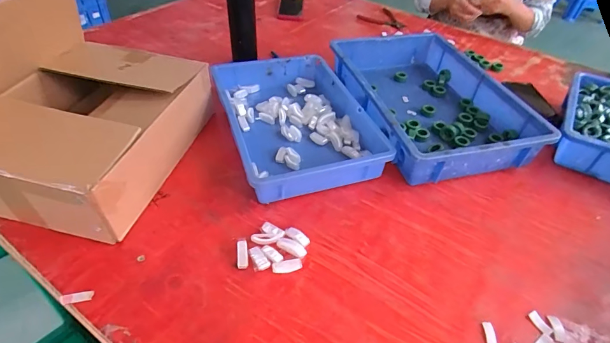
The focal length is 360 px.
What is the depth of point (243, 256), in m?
0.495
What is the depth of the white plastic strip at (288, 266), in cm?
49.2
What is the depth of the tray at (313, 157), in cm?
68.9
